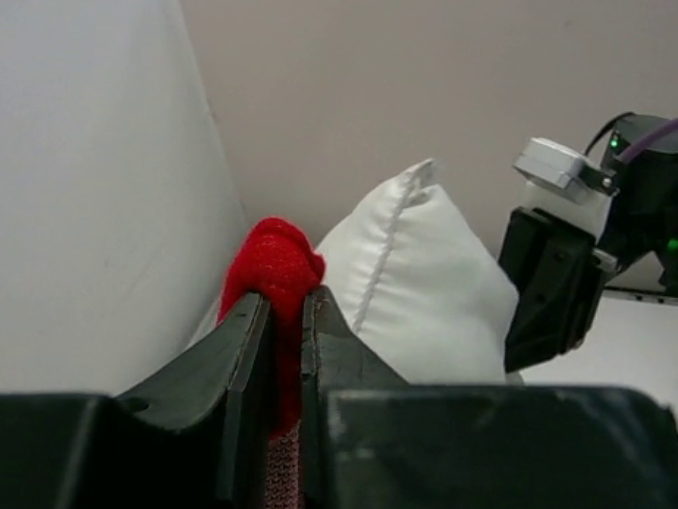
How far back from the lens is the spot at (81, 370), in cm? Leave out the unit.
70.7

What's the range from the camera to the spot at (107, 220), in cm? Leave out the unit.
73.3

Is the spot at (307, 184) less than 56 centimetres away from where the picture was taken? Yes or no?
No

Pick the nearer of the spot at (499, 118) and the spot at (307, 229).
spot at (499, 118)

